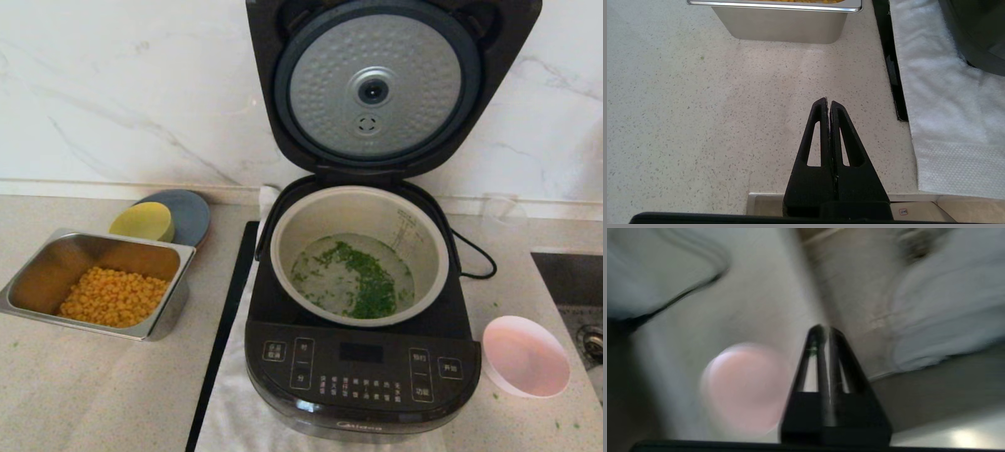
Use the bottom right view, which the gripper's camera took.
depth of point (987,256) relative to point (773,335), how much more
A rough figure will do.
6 inches.
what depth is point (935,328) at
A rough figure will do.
19 inches.
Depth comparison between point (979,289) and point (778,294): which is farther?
Point (979,289).
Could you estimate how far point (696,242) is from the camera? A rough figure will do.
12 inches.
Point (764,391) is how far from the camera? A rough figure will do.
12 inches.
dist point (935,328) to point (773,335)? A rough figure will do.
16 inches.
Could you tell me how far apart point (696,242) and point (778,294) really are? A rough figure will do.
6 inches.
